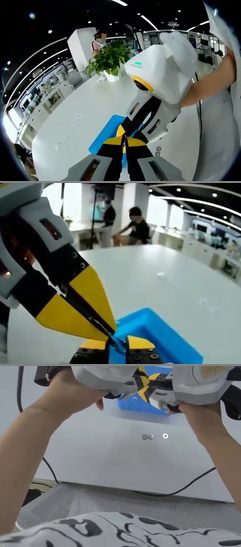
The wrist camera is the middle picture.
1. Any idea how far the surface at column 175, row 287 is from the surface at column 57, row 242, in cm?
Just about 44.9 cm.
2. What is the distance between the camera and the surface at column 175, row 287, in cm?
42.7 cm, roughly.
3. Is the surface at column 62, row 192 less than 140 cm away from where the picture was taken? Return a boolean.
True
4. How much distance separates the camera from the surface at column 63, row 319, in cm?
Its depth is about 6.1 cm.
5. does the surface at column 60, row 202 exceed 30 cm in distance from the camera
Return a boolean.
True
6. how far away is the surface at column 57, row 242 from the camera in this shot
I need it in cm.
Depth: 7.4 cm.
